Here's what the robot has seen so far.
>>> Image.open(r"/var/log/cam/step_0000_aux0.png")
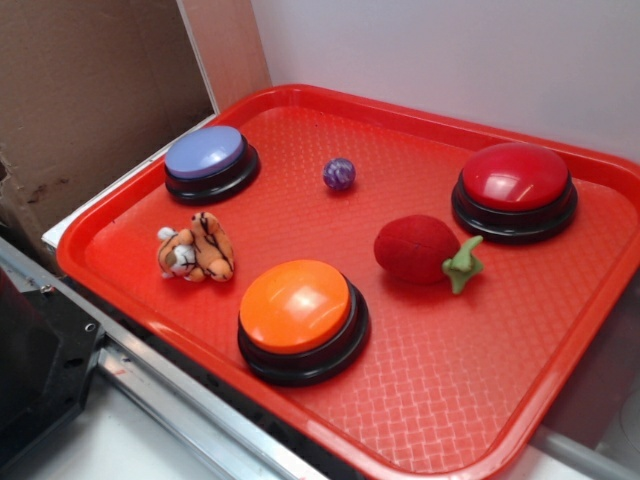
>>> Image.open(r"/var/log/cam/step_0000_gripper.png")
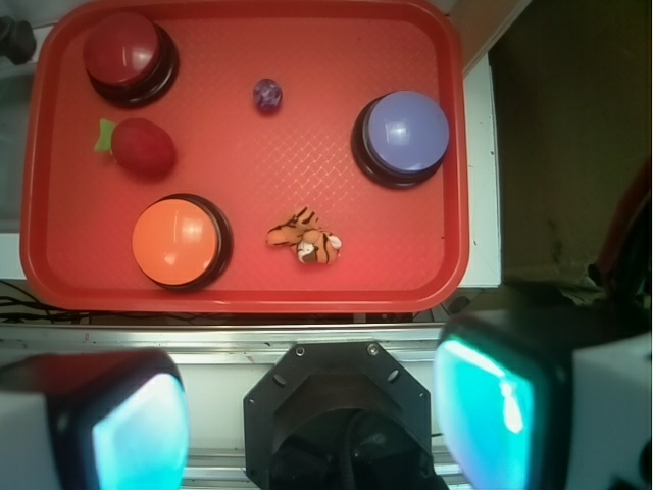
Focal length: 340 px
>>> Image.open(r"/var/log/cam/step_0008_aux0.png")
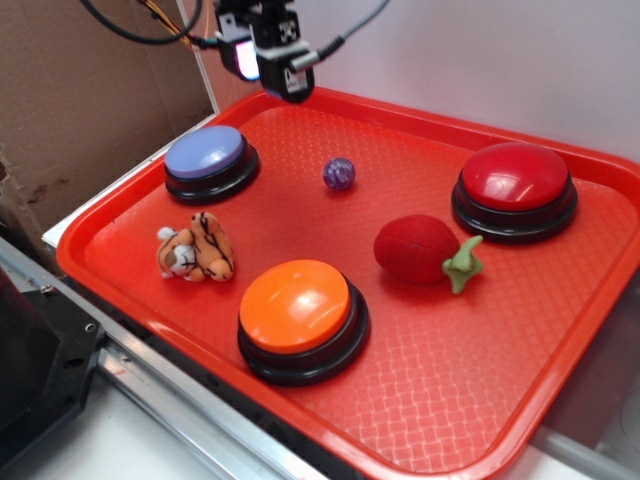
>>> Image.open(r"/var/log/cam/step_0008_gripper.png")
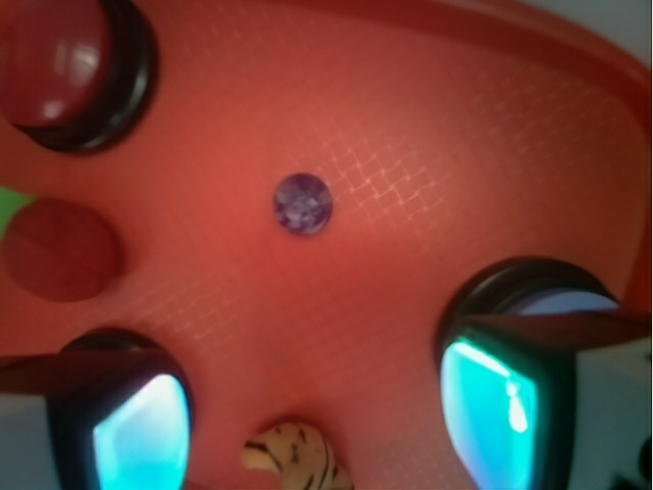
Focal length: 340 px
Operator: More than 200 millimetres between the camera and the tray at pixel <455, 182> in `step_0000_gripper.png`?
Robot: yes
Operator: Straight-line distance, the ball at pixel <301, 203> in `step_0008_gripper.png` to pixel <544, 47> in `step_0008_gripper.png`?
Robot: 127 millimetres
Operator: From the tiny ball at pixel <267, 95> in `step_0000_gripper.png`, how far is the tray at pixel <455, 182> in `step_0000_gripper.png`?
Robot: 183 millimetres
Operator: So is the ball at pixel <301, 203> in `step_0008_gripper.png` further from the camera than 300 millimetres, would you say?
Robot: no
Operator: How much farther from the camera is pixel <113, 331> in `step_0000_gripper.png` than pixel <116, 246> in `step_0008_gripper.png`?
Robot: 123 millimetres
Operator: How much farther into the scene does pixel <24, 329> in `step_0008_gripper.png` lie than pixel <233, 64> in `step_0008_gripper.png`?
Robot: 27 millimetres
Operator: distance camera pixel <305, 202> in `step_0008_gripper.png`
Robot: 135 millimetres
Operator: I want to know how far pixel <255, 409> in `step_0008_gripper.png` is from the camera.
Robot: 173 millimetres
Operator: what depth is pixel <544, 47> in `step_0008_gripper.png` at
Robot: 135 millimetres
